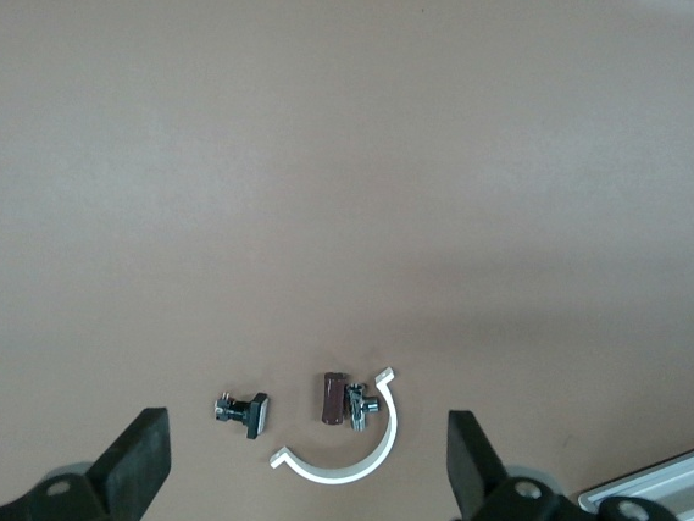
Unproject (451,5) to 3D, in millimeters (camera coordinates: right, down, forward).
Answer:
(131, -318, 587)

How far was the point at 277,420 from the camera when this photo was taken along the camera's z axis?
0.624 metres

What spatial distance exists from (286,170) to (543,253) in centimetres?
35.3

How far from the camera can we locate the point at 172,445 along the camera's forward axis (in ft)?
2.025

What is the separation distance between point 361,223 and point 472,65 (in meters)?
0.244

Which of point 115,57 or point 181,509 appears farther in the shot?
point 181,509

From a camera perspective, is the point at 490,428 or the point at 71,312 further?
the point at 490,428

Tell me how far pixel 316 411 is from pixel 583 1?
0.630m

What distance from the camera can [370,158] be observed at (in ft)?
1.963

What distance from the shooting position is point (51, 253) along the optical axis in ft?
1.910

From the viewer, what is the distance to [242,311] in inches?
23.88

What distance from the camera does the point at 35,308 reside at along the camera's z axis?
587 mm

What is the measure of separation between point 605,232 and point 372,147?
13.01 inches

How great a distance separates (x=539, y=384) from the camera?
64.5cm

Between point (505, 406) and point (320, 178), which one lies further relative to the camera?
point (505, 406)

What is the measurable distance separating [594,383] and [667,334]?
12.1 centimetres

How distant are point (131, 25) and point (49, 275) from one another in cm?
32.5

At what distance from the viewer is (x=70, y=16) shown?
0.556m

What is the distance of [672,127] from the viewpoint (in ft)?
2.044

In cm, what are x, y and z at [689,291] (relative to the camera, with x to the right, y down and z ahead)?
(46.7, 4.1, 64.8)

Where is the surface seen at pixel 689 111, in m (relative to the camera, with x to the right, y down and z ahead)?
(0.450, -0.195, 0.622)
